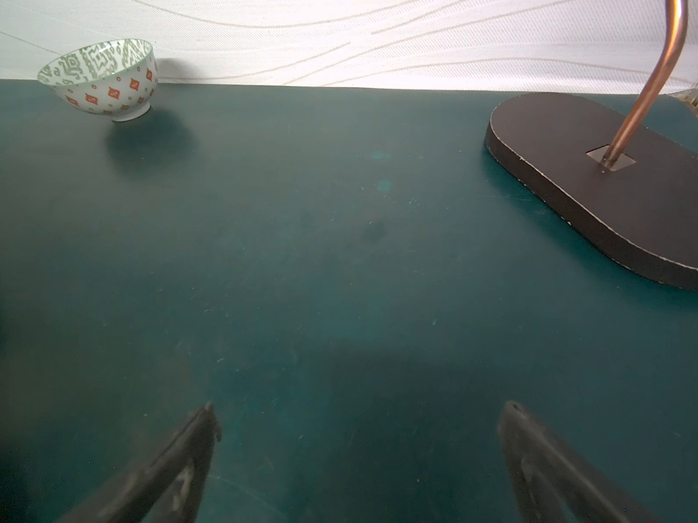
[request] Distance of the surface at 556,269 from the lens? A rough figure will do. Say it as you would aloud.
[reply] twenty-one centimetres
[request] Can you tell me whether the surface at 424,343 or the surface at 259,502 is closer to the camera?
[reply] the surface at 259,502
[request] Is the surface at 597,336 more distant from the camera than 30 centimetres? True or false?
[reply] false
[request] Is it the case that the surface at 513,357 is closer to the camera than the surface at 40,130? True or false?
[reply] true
[request] I want to know how far the surface at 244,73 is from the camera. A rough figure will do. Say it as you would aloud.
[reply] forty-four centimetres
[request] Let me check the distance from the surface at 259,502 to the surface at 424,343. A rough figure will do. Say it as you would aloud.
[reply] eleven centimetres
